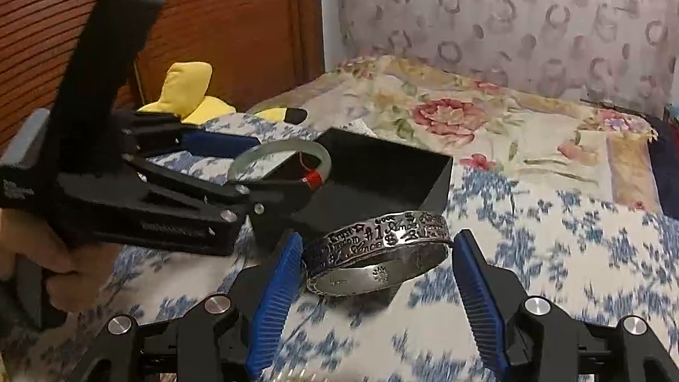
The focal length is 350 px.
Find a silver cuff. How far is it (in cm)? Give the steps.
Position in the image: (330, 263)
Endpoints: (307, 272), (449, 234)
Apparent size = sqrt((449 - 307)^2 + (272 - 234)^2) = 147 px
Real size: about 5.2 cm
Depth = focal length * real size / apparent size = 350 * 5.2 / 147 = 12.4 cm
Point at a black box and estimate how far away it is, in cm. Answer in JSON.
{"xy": [377, 177], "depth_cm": 33.8}
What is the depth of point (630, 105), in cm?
165.5
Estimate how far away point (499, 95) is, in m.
1.288
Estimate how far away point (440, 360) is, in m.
0.193
